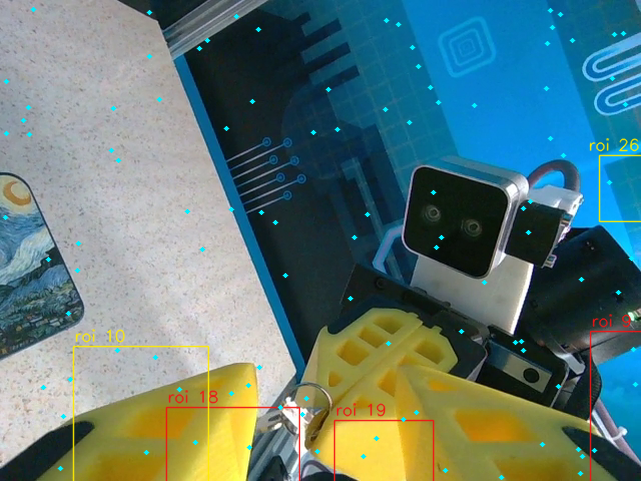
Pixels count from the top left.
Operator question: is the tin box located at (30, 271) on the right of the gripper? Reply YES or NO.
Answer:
NO
